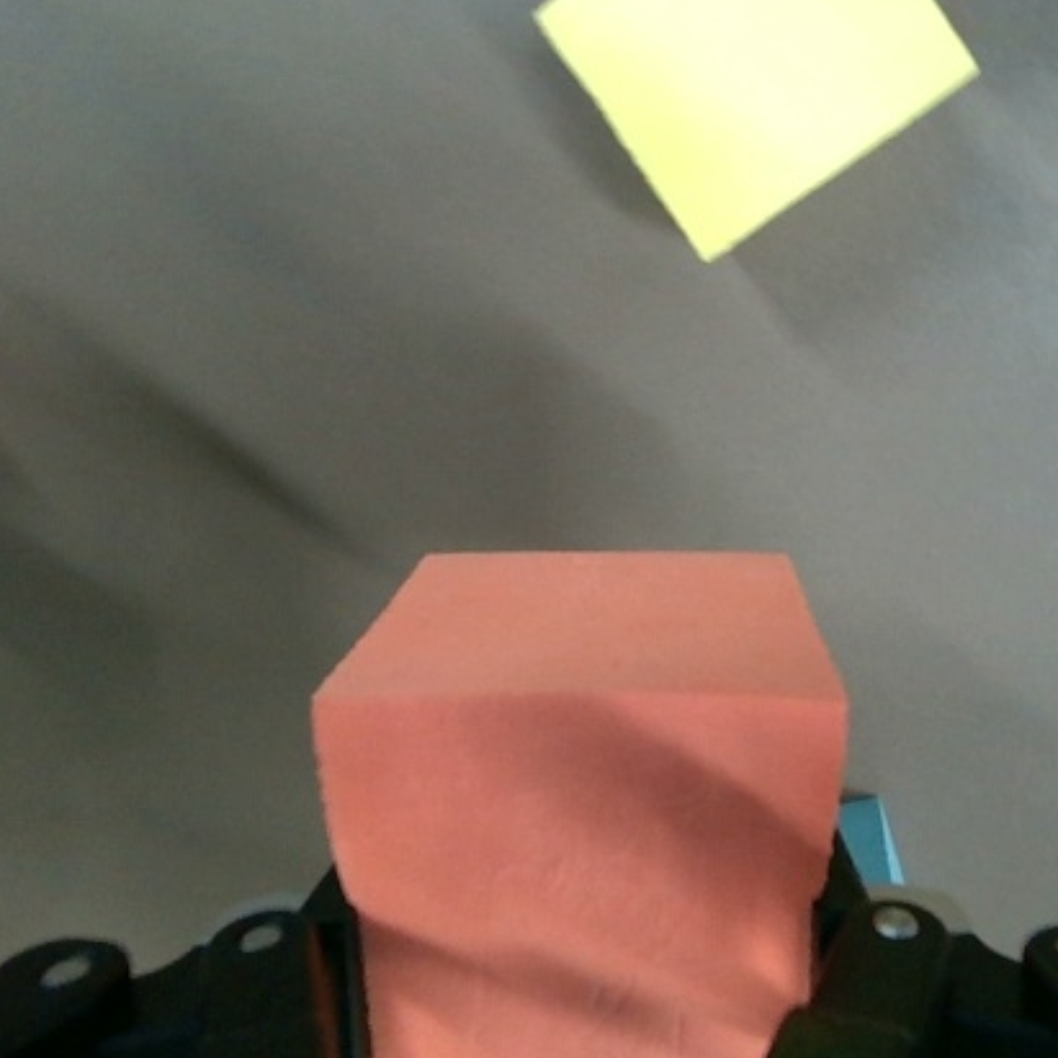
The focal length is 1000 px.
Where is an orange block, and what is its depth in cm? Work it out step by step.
Location: (580, 752)
Edge pixels: (328, 814), (835, 814)
Apparent span = 835 - 328 = 507 px
True span: about 5.7 cm
Distance = focal length * true span / apparent span = 1000 * 5.7 / 507 = 11.2 cm
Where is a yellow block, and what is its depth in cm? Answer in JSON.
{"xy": [758, 34], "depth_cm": 18.7}
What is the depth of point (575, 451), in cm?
27.4
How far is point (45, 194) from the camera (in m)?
0.271
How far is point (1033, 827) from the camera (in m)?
0.288
